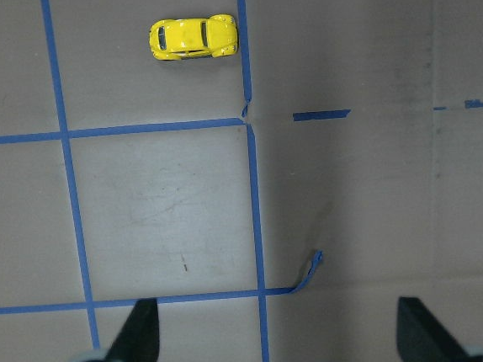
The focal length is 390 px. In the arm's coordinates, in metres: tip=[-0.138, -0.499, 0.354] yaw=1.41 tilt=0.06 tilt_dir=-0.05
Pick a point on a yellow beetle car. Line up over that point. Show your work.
Yellow beetle car: at (177, 39)
Going straight down, the gripper lands at: (257, 160)
Gap right in the picture: about -0.094 m
Gap up in the picture: about 0.149 m
Picture right, in the arm's axes = (cos(yaw), sin(yaw)) = (cos(1.41), sin(1.41)) = (0.160, 0.987)
Picture up, in the arm's axes = (-sin(yaw), cos(yaw)) = (-0.987, 0.160)
Move = gap right * picture right + gap up * picture up = -0.094 * (0.160, 0.987) + 0.149 * (-0.987, 0.160) = (-0.162, -0.069) m
Target = tip + move = (-0.138, -0.499) + (-0.162, -0.069) = (-0.300, -0.568) m
Distance to move = sqrt((-0.162)^2 + (-0.069)^2) = 0.176 m
Lined up already (within 0.02 m)? 0.176 >= 0.02, so no
